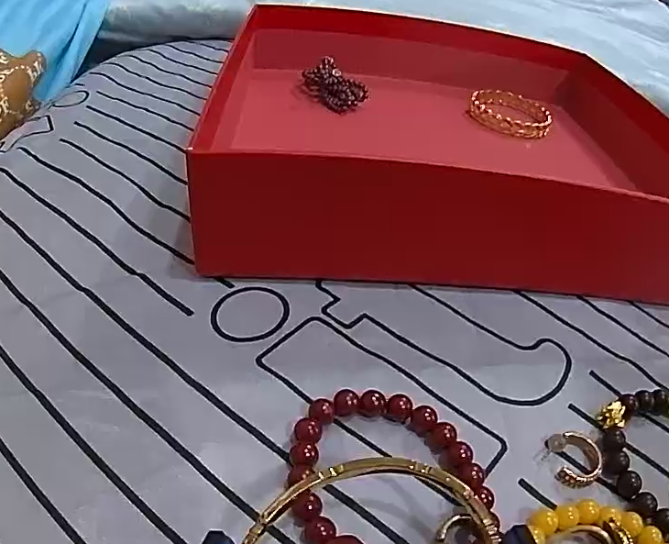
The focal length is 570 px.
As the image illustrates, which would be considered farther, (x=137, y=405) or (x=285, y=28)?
(x=285, y=28)

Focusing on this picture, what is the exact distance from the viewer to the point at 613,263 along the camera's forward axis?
0.643 feet

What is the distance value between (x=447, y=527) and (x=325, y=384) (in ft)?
0.181

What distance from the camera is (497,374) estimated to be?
0.570 ft

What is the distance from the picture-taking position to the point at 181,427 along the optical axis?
0.147m

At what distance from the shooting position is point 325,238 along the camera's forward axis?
18.6 centimetres

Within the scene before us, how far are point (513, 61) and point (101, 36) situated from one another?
32.1 cm

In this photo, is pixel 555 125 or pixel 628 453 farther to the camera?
pixel 555 125

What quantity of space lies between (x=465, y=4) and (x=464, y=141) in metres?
0.276

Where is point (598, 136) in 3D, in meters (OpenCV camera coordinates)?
(0.174, -0.099, 0.346)

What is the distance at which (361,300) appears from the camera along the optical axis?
0.195 metres

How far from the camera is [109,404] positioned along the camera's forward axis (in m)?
0.150

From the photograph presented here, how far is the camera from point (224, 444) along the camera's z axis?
0.473ft

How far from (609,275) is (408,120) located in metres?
0.165

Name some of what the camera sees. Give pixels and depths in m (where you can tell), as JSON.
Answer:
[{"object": "gold ring", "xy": [510, 114]}, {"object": "red tray", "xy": [455, 235], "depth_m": 0.187}]

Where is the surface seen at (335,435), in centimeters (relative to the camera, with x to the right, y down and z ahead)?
(0.0, 4.5, 15.0)

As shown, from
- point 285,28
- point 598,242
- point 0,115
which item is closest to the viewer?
point 598,242

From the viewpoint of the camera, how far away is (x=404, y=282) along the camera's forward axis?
20.0 cm
